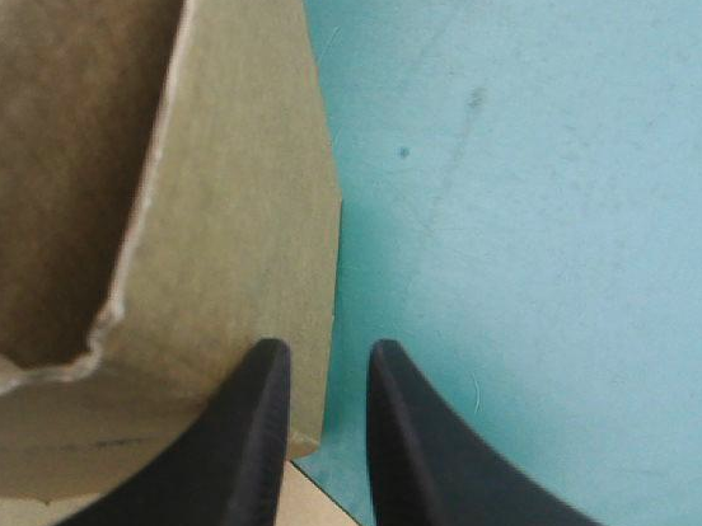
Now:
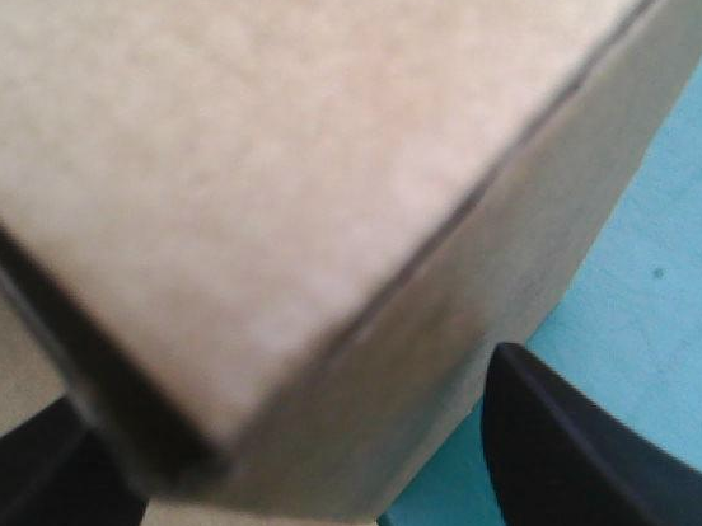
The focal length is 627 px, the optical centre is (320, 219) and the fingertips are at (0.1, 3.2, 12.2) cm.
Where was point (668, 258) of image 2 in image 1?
[408, 139]
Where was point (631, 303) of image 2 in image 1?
[392, 182]
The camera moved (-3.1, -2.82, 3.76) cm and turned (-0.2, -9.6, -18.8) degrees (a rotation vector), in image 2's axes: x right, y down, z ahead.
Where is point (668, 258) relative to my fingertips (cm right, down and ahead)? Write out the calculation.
Same point in image 1: (408, 139)
Lens distortion: small
Without the rotation = (408, 139) rotated by (0.2, 9.6, 18.8) degrees = (540, 185)
Parallax in x = 540 - 668 = -128 px
Pixels from centre = 540 - 320 = 220 px
Depth = (focal length * move right - pixels from centre * move ahead) / parallax = (627 * (-3.1) - 220 * 3.76) / (-128) = (-1943.7 - 827.2) / (-128) = -2770.9 / (-128) = 21.6 cm
Right of the camera = (x - centre x) * depth / focal length = (668 - 320) * 21.6 / 627 = 12.0 cm
Down from the camera = (y - centre y) * depth / focal length = (258 - 219) * 21.6 / 627 = 1.3 cm
From the fingertips = (right, down, depth) - fingertips = (12.0, 1.3, 21.6) - (0.1, 3.2, 12.2) = (11.9, -1.9, 9.4) cm
Would the fingertips close on that exact spot? no
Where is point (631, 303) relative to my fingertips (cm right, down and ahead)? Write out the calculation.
Same point in image 1: (392, 182)
Lens distortion: small
Without the rotation = (392, 182) rotated by (0.2, 9.6, 18.8) degrees = (509, 222)
Parallax in x = 509 - 631 = -122 px
Pixels from centre = 509 - 320 = 189 px
Depth = (focal length * move right - pixels from centre * move ahead) / parallax = (627 * (-3.1) - 189 * 3.76) / (-122) = (-1943.7 - 710.64) / (-122) = -2654.34 / (-122) = 21.8 cm
Right of the camera = (x - centre x) * depth / focal length = (631 - 320) * 21.8 / 627 = 10.8 cm
Down from the camera = (y - centre y) * depth / focal length = (303 - 219) * 21.8 / 627 = 2.9 cm
From the fingertips = (right, down, depth) - fingertips = (10.8, 2.9, 21.8) - (0.1, 3.2, 12.2) = (10.7, -0.3, 9.6) cm
Would the fingertips close on that exact spot? no
